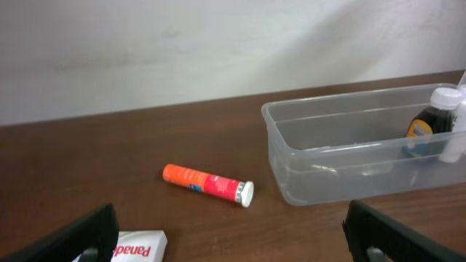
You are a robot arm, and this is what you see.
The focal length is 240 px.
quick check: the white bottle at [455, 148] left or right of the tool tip Right, I think.
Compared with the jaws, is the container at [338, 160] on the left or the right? Right for the container at [338, 160].
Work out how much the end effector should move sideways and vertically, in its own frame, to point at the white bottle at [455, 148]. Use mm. Shift 266 mm to the right and 69 mm down.
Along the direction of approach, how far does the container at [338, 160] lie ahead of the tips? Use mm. I'd say 154 mm.
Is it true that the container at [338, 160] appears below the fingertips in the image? No.
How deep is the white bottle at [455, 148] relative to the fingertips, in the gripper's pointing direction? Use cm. Approx. 17.2 cm.
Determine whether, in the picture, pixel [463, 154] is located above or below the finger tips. In the picture, pixel [463, 154] is above the finger tips.
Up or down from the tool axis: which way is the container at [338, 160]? To aim directly at the container at [338, 160], the end effector must shift, in its own frame, down.
